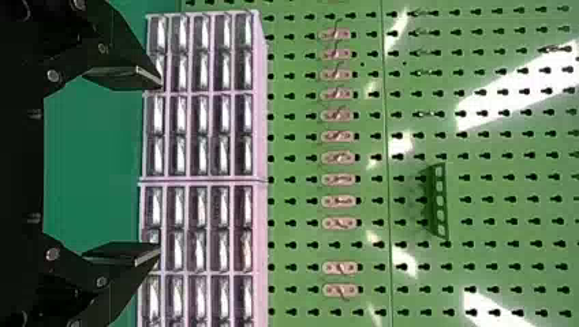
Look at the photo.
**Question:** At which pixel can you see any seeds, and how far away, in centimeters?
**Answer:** Not in view

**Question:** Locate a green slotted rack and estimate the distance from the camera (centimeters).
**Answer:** x=439, y=200, 62.8 centimetres

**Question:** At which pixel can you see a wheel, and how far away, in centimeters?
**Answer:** No wheel visible

